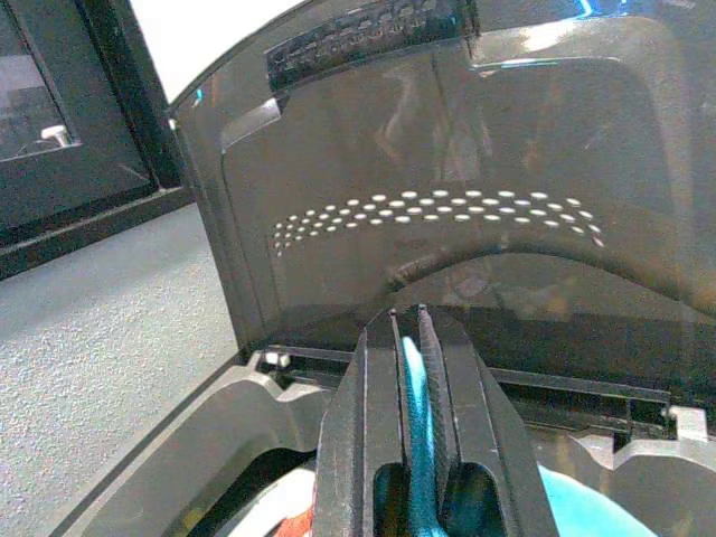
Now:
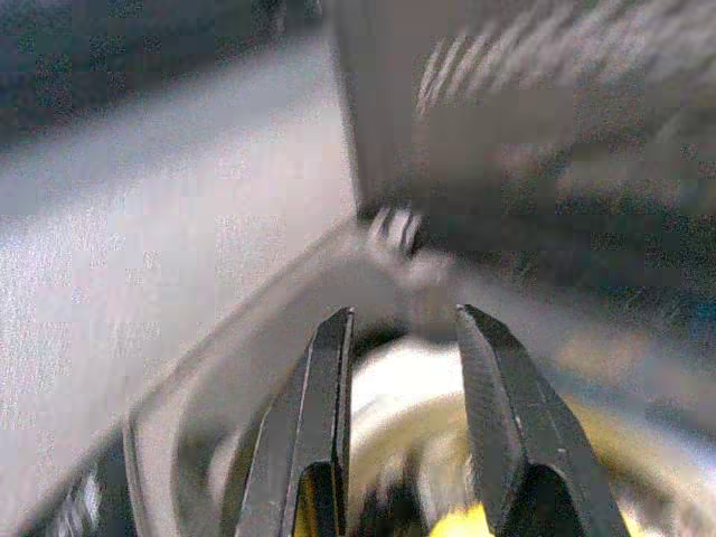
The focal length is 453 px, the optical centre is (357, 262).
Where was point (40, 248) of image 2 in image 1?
out of view
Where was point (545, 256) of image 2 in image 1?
hidden
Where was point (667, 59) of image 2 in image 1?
[424, 238]
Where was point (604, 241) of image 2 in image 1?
hidden
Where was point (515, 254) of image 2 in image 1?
hidden
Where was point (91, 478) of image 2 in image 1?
out of view
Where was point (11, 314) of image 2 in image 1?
out of view
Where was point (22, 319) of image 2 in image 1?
out of view
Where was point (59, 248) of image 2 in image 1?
out of view
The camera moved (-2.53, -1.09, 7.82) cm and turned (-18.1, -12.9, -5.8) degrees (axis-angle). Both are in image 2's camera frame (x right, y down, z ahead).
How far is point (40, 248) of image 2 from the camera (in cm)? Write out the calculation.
Same point in image 1: out of view, so can't triangulate
Depth ≈ 30.2 cm
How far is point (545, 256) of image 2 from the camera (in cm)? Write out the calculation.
Same point in image 1: hidden, so can't triangulate
Depth ≈ 32.4 cm
